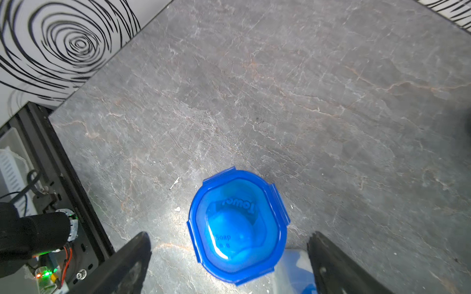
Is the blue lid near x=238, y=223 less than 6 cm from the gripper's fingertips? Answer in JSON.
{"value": true}
